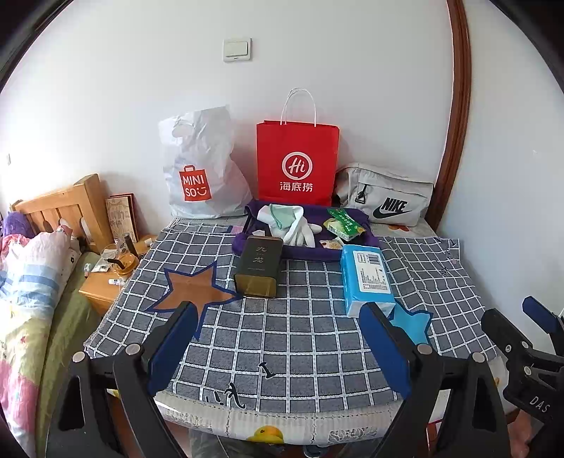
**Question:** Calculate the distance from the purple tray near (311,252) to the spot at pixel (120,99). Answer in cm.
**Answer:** 88.6 cm

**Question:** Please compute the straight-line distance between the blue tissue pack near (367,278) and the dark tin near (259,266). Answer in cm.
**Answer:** 20.7 cm

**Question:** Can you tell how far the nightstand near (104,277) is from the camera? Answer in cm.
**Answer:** 63.1 cm

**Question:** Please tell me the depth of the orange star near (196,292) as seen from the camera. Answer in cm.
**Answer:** 41.6 cm

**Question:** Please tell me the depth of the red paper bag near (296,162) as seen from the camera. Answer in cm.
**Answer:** 58.1 cm

